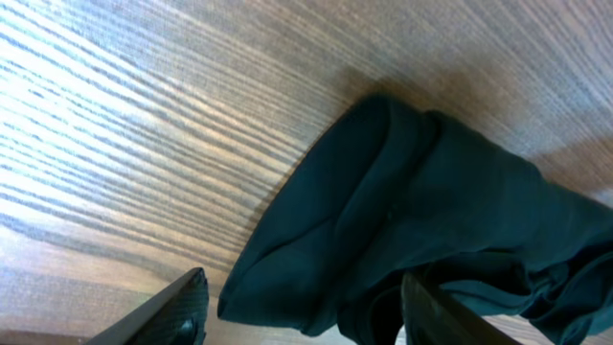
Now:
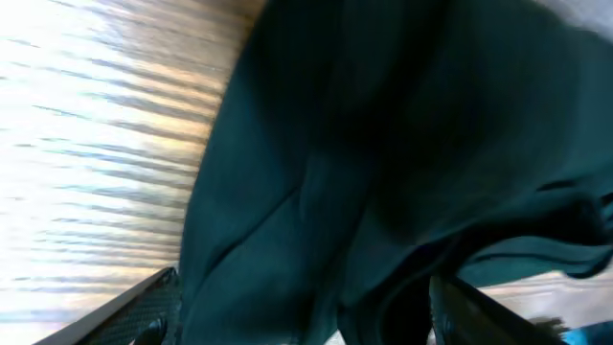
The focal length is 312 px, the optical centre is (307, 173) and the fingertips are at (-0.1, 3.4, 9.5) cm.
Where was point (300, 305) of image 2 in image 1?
[311, 301]
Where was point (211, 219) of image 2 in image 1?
[275, 224]
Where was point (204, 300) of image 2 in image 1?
[249, 280]
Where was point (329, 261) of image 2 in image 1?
[339, 271]
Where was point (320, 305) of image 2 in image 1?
[327, 302]
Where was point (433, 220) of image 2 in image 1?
[412, 251]
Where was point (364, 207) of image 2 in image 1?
[375, 235]
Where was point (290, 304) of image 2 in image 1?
[304, 300]
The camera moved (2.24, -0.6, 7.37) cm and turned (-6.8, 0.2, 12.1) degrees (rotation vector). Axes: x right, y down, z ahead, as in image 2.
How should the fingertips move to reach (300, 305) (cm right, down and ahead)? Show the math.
Match in image 1: (311, 301)
Lens distortion: small
With the camera's turn undone = (311, 301) rotated by (6.8, -0.2, -12.1) degrees = (332, 256)
Disparity in y = 256 − 305 = -49 px
Pixels from centre = 256 − 173 = 83 px
Depth = (focal length × move down − pixels from centre × move ahead) / disparity = (312 × (-0.6) − 83 × 7.37) / (-49) = (-187.2 − 611.71) / (-49) = -798.91 / (-49) = 16.3 cm
Right of the camera = (x − centre x) × depth / focal length = (300 − 307) × 16.3 / 312 = -0.4 cm
Down from the camera = (y − centre y) × depth / focal length = (305 − 173) × 16.3 / 312 = 6.9 cm
From the fingertips = (right, down, depth) − fingertips = (-0.4, 6.9, 16.3) − (-0.1, 3.4, 9.5) = (-0.3, 3.5, 6.8) cm
If I closed now, would that point be between the fingertips? no
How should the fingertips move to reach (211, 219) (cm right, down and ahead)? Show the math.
Match in image 1: (275, 224)
Lens distortion: small
With the camera's turn undone = (275, 224) rotated by (6.8, -0.2, -12.1) degrees = (282, 192)
Disparity in x = 282 − 211 = 71 px
Pixels from centre = 282 − 307 = -25 px
Depth = (focal length × move right − pixels from centre × move ahead) / disparity = (312 × 2.24 − (-25) × 7.37) / 71 = (698.88 − (-184.25)) / 71 = 883.13 / 71 = 12.4 cm
Right of the camera = (x − centre x) × depth / focal length = (211 − 307) × 12.4 / 312 = -3.8 cm
Down from the camera = (y − centre y) × depth / focal length = (219 − 173) × 12.4 / 312 = 1.8 cm
From the fingertips = (right, down, depth) − fingertips = (-3.8, 1.8, 12.4) − (-0.1, 3.4, 9.5) = (-3.7, -1.6, 2.9) cm
If I closed now, would that point be between the fingertips? no
